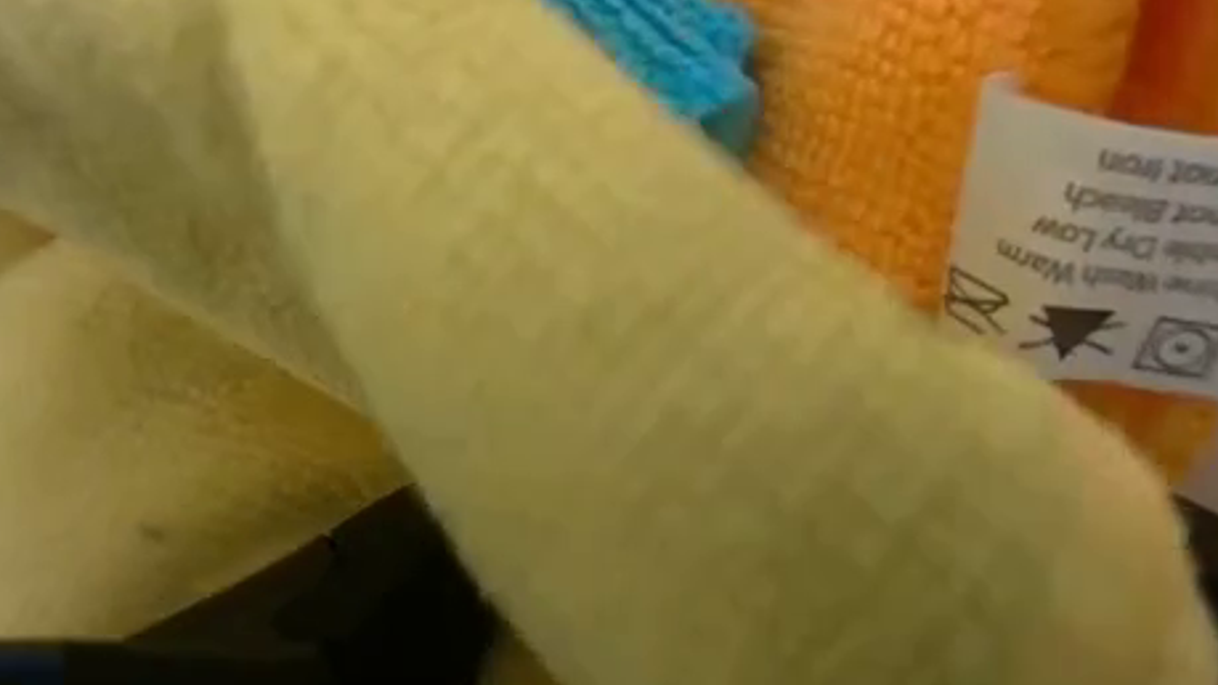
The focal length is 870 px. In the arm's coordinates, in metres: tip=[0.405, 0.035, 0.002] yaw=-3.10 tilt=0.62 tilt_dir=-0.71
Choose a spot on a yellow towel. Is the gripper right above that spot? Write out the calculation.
Yellow towel: at (516, 359)
Where the gripper would land: (787, 455)
Offset right in the image ≈ 0.000 m
Offset up in the image ≈ 0.012 m
Image right, in the arm's axes = (cos(yaw), sin(yaw)) = (cos(-3.10), sin(-3.10)) = (-0.999, -0.042)
Image up, in the arm's axes = (-sin(yaw), cos(yaw)) = (0.042, -0.999)
Move = offset right × image right + offset up × image up = 0.000 × (-0.999, -0.042) + 0.012 × (0.042, -0.999) = (0.001, -0.012) m
Target = tip + move = (0.405, 0.035) + (0.001, -0.012) = (0.406, 0.023) m
Length of the move = √(0.001² + (-0.012)²) = 0.012 m
Lined up (within 0.02 m)? 0.012 < 0.02, so yes
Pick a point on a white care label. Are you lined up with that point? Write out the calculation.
White care label: at (1179, 264)
Where the gripper would land: (787, 455)
Offset right in the image ≈ 0.044 m
Offset up in the image ≈ 0.021 m
Image right, in the arm's axes = (cos(yaw), sin(yaw)) = (cos(-3.10), sin(-3.10)) = (-0.999, -0.042)
Image up, in the arm's axes = (-sin(yaw), cos(yaw)) = (0.042, -0.999)
Move = offset right × image right + offset up × image up = 0.044 × (-0.999, -0.042) + 0.021 × (0.042, -0.999) = (-0.043, -0.023) m
Target = tip + move = (0.405, 0.035) + (-0.043, -0.023) = (0.362, 0.012) m
Length of the move = √((-0.043)² + (-0.023)²) = 0.049 m
Lined up (within 0.02 m)? 0.049 ≥ 0.02, so no
